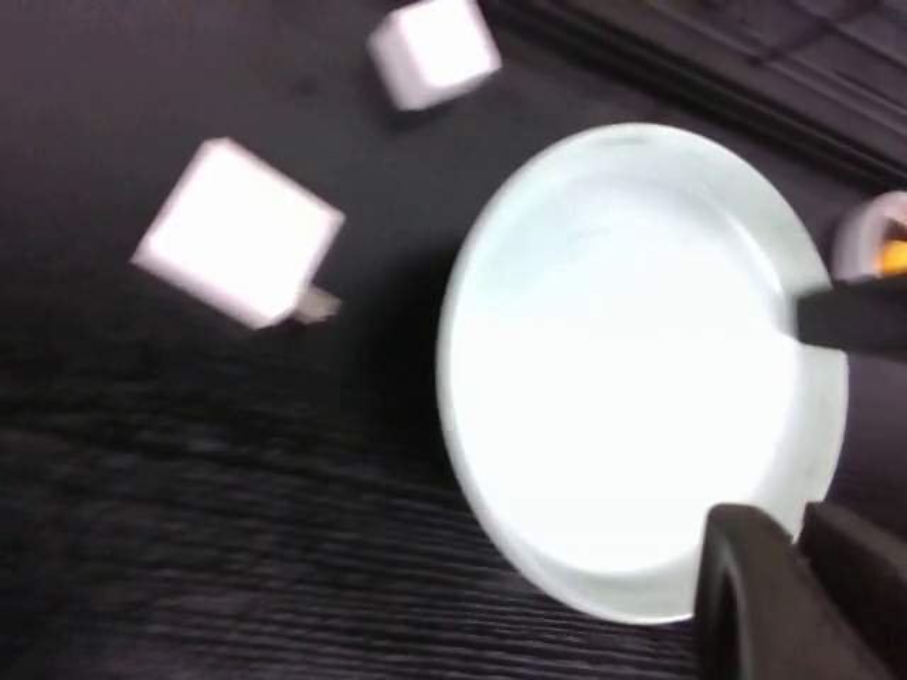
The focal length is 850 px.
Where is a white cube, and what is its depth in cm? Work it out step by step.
Pixel: (241, 237)
Endpoints: (170, 194), (310, 279)
Span in the image = √((310 - 170)² + (279 - 194)²) = 164 px
Real span ≈ 5.8 cm
Distance from the camera = focal length × real span / span in the image = 850 × 5.8 / 164 = 30.1 cm
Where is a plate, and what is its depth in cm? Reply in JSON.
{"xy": [631, 386], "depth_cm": 34.2}
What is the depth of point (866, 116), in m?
0.535
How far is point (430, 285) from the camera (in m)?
0.381
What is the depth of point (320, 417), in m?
0.345
